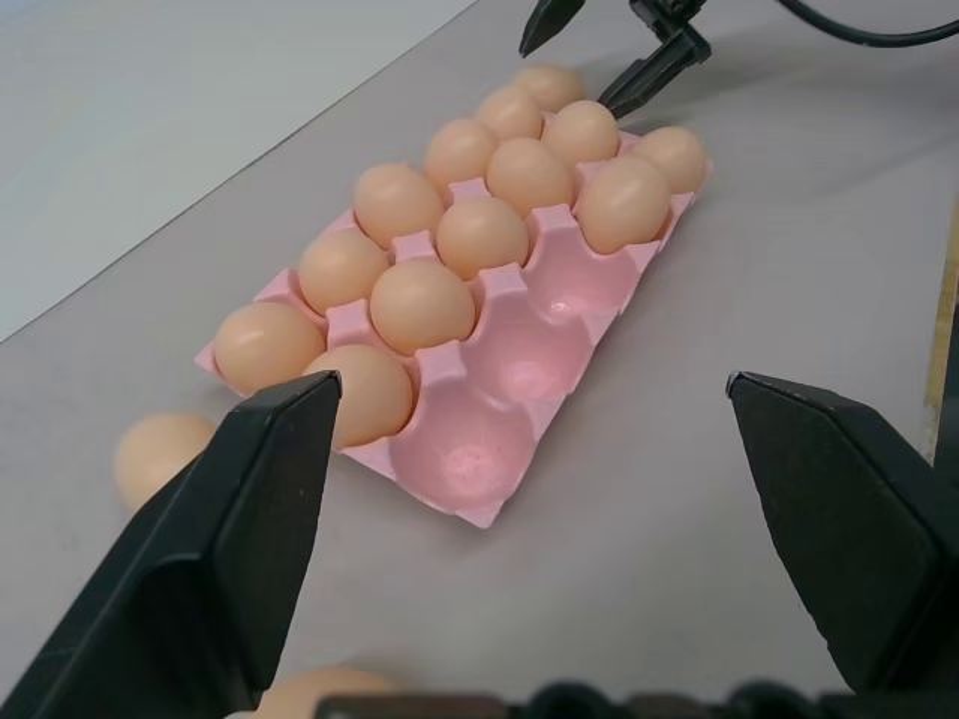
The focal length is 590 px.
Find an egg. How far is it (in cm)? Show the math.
Location: (421, 306)
Endpoints: (372, 318), (467, 290)
Span in pixels = √((467 - 372)² + (318 - 290)²) = 99 px
True span ≈ 3.8 cm
Depth = focal length × true span / span in pixels = 590 × 3.8 / 99 = 22.6 cm
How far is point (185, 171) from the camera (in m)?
0.354
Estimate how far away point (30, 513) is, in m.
0.218
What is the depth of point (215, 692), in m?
0.065
